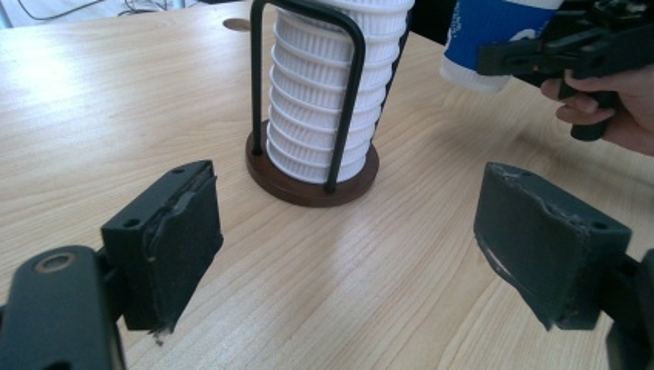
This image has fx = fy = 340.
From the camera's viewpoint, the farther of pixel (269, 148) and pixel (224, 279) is pixel (269, 148).
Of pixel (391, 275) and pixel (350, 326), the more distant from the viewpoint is pixel (391, 275).
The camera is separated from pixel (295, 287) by 19.6 centimeters.
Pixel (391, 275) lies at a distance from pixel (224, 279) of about 10.2 centimeters.
